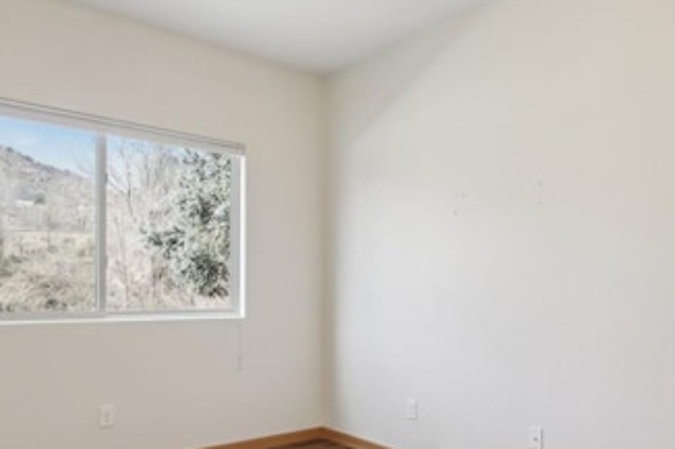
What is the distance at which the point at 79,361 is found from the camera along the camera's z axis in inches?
129

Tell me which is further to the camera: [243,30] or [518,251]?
[243,30]

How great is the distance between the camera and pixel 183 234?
12.6 ft

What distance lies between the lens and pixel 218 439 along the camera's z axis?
367cm

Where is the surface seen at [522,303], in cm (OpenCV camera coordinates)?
(97, 41, 292)

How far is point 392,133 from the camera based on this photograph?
3.86 m

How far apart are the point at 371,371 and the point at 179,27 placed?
245 centimetres

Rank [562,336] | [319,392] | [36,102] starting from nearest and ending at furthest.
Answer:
[562,336], [36,102], [319,392]

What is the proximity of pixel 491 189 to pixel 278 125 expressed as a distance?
1708 millimetres

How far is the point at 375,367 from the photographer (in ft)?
12.5

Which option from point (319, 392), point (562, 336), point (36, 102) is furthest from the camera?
point (319, 392)

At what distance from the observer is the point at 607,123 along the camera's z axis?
267cm

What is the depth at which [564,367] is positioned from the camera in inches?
106

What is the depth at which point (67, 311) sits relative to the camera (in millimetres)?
3346

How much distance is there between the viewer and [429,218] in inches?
139

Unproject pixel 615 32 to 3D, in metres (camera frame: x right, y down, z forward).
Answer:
(1.28, -0.86, 2.69)

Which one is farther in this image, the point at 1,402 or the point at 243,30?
the point at 243,30

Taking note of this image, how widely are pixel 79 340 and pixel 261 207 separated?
4.68 ft

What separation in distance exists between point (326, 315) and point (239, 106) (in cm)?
157

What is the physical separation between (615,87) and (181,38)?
8.39 ft

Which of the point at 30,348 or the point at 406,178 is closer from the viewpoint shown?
the point at 30,348

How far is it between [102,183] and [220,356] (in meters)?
1.27

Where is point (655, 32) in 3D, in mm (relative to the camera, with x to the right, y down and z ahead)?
(1386, -823, 2545)
